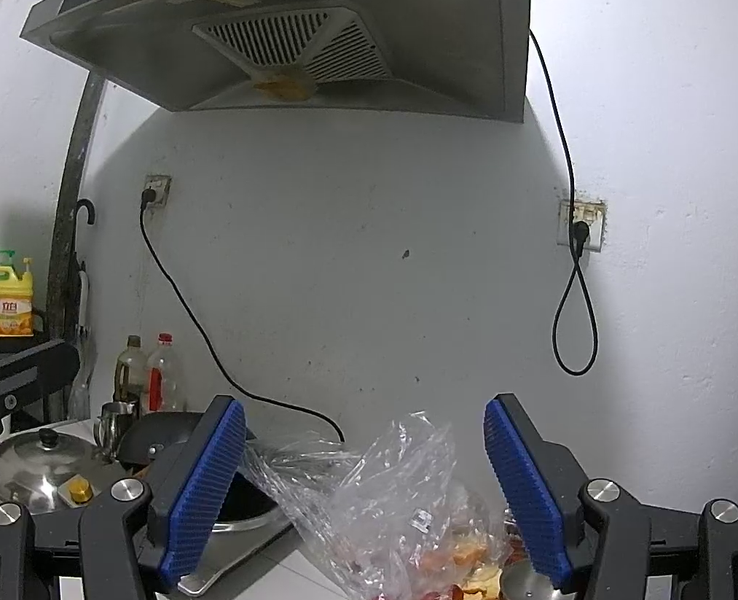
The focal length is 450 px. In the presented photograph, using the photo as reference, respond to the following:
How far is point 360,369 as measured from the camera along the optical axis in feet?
2.929

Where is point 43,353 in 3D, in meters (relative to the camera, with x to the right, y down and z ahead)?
(-0.117, 0.021, 0.130)

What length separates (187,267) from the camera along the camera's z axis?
102.0cm

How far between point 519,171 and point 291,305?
0.538 m

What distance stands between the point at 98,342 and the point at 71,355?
117.4 centimetres

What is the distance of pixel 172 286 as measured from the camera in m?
1.006

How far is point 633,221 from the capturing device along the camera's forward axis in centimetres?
74.3

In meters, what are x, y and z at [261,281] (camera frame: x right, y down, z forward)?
(-0.233, -0.039, 0.960)

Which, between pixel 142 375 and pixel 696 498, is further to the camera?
pixel 142 375

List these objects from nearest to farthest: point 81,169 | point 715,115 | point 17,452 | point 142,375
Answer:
point 17,452 < point 715,115 < point 142,375 < point 81,169

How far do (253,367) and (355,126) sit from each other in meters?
0.567

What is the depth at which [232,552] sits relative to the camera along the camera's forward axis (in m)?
0.528

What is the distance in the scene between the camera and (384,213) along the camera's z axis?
34.85 inches

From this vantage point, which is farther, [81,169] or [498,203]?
[81,169]

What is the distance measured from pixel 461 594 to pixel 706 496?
0.575m

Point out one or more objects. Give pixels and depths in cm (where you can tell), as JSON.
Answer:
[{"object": "steel lid", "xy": [40, 469], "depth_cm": 61.7}, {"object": "clear plastic bag", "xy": [371, 505]}]

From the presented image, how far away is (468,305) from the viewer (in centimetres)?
83.5

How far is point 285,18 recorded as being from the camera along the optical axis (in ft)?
2.082
